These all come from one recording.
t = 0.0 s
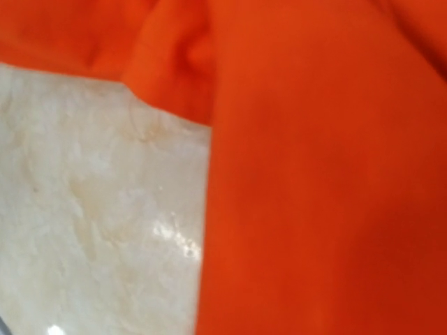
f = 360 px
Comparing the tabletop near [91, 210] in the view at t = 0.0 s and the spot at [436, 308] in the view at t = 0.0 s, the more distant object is the tabletop near [91, 210] in the view at t = 0.0 s.
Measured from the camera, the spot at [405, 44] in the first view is 0.111 m away.
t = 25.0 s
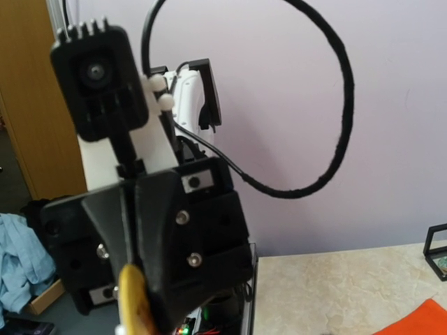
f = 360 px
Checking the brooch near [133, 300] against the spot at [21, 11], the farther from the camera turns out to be the spot at [21, 11].
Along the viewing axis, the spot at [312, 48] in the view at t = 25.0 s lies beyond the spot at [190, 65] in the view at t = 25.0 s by 0.104 m.
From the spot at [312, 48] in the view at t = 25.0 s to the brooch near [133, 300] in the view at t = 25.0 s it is 0.587 m.
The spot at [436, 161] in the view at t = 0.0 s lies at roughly 0.106 m from the camera.
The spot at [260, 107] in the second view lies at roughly 0.649 m from the camera.
